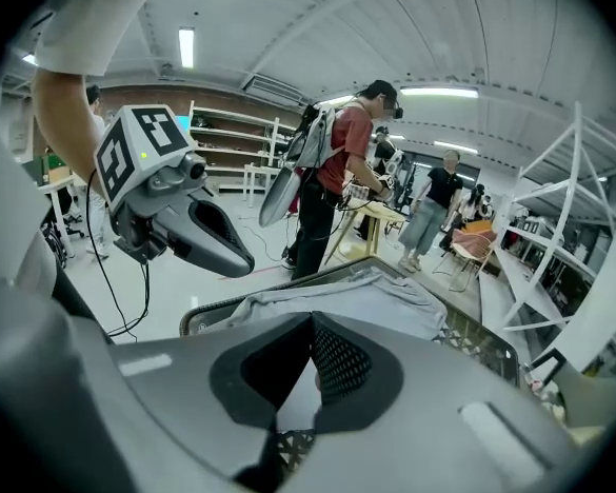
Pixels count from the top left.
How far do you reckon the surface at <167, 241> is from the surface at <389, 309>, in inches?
Estimated: 16 in.
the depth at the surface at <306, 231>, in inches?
I'd estimate 38 in.
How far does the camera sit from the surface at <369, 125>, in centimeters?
About 63 cm.
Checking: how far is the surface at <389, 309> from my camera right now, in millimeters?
Approximately 339 mm.
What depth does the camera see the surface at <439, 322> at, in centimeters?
That's 29 cm.
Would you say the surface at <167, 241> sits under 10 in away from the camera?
Yep.
